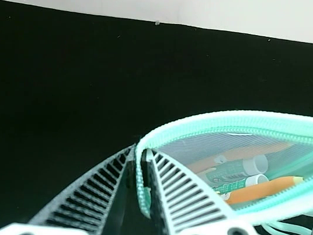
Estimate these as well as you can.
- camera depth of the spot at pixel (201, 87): 335mm.
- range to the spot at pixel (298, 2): 358mm.
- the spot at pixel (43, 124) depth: 331mm.
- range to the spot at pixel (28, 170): 317mm.
